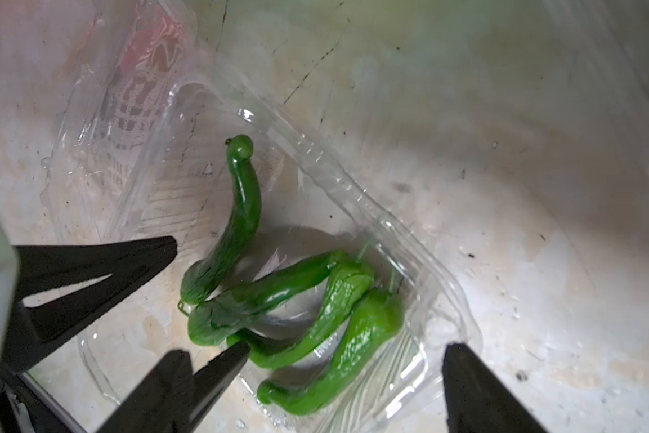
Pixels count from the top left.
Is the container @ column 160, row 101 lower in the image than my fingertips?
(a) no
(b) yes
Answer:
a
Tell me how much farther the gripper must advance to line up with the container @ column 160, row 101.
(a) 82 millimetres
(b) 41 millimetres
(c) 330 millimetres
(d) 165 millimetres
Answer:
d
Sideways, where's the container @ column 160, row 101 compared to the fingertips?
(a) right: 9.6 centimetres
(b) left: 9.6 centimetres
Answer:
b
